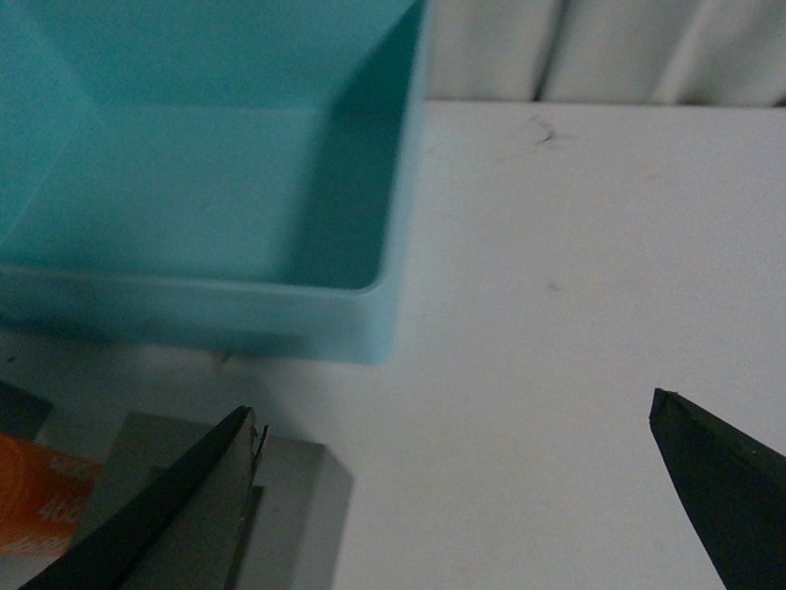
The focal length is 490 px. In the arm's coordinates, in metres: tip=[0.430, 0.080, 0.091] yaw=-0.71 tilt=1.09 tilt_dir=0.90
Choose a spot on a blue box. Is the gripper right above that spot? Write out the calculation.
Blue box: pixel (209, 156)
Spot straight below the gripper: (433, 528)
Offset right in the picture: about -0.170 m
Offset up in the picture: about 0.270 m
Picture right, in the arm's axes = (cos(yaw), sin(yaw)) = (cos(-0.71), sin(-0.71)) = (0.758, -0.652)
Picture up, in the arm's axes = (-sin(yaw), cos(yaw)) = (0.652, 0.758)
Move = offset right * picture right + offset up * picture up = -0.170 * (0.758, -0.652) + 0.270 * (0.652, 0.758) = (0.047, 0.316) m
New position = tip + move = (0.430, 0.080) + (0.047, 0.316) = (0.477, 0.396) m
Distance to move = sqrt(0.047^2 + 0.316^2) = 0.319 m
Lined up (within 0.02 m)? 0.319 >= 0.02, so no
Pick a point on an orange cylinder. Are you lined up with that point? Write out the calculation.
Orange cylinder: pixel (47, 484)
Spot straight below the gripper: (433, 528)
Offset right in the picture: about -0.165 m
Offset up in the picture: about 0.007 m
Picture right, in the arm's axes = (cos(yaw), sin(yaw)) = (cos(-0.71), sin(-0.71)) = (0.758, -0.652)
Picture up, in the arm's axes = (-sin(yaw), cos(yaw)) = (0.652, 0.758)
Move = offset right * picture right + offset up * picture up = -0.165 * (0.758, -0.652) + 0.007 * (0.652, 0.758) = (-0.121, 0.113) m
New position = tip + move = (0.430, 0.080) + (-0.121, 0.113) = (0.309, 0.193) m
Distance to move = sqrt((-0.121)^2 + 0.113^2) = 0.166 m
Lined up (within 0.02 m)? 0.166 >= 0.02, so no
